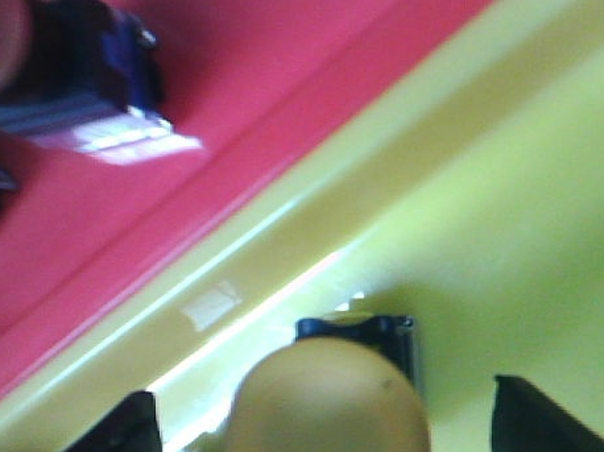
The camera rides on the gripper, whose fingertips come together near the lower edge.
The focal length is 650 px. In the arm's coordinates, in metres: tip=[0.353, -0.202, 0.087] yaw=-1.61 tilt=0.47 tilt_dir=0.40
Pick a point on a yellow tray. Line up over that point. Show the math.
Yellow tray: at (537, 197)
Going straight down, the gripper lands at: (336, 435)
Gap right in the image: about 0.043 m
Gap up in the image: about 0.051 m
Image right, in the arm's axes = (cos(yaw), sin(yaw)) = (cos(-1.61), sin(-1.61)) = (-0.039, -0.999)
Image up, in the arm's axes = (-sin(yaw), cos(yaw)) = (0.999, -0.039)
Move = gap right * image right + gap up * image up = 0.043 * (-0.039, -0.999) + 0.051 * (0.999, -0.039) = (0.049, -0.045) m
Target = tip + move = (0.353, -0.202) + (0.049, -0.045) = (0.402, -0.247) m
Length of the move = sqrt(0.049^2 + (-0.045)^2) = 0.067 m
Lined up to begin with (within 0.02 m)? 0.067 >= 0.02, so no
